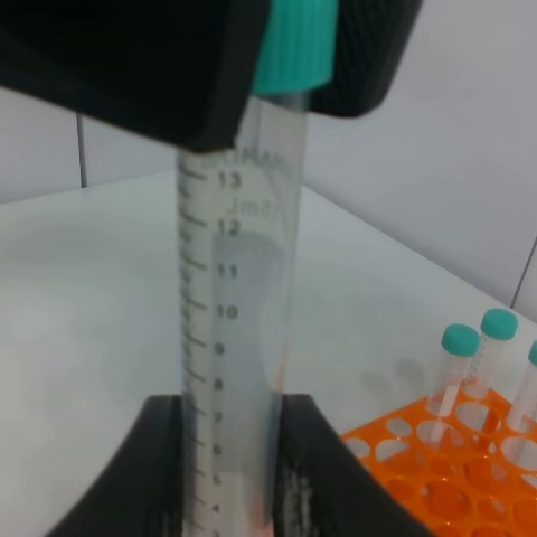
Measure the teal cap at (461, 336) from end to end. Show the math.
Actual span ≈ 1.9 cm
Opposite edges: (456, 355), (465, 326)
Span in the image = √((465 - 456)² + (355 - 326)²) = 30 px
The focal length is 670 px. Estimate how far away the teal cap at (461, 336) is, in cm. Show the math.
Distance = focal length × actual span / span in the image = 670 × 1.9 / 30 = 42.4 cm
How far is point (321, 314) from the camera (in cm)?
63.4
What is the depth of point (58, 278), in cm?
65.0
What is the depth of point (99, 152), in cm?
79.9
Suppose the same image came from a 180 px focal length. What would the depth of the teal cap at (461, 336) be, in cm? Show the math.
Distance = focal length × actual span / span in the image = 180 × 1.9 / 30 = 11.4 cm
